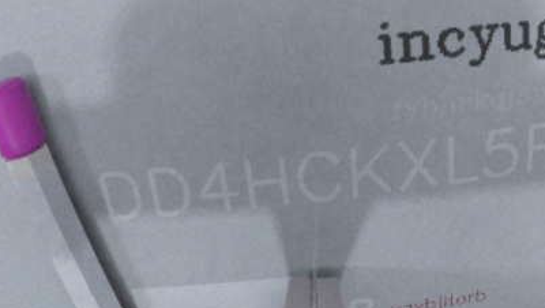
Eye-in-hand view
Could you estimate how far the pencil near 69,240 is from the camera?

approximately 10.8 centimeters

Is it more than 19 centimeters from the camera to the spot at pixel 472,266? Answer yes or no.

no

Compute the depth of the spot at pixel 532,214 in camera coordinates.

approximately 11.6 centimeters

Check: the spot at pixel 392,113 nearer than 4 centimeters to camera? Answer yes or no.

no

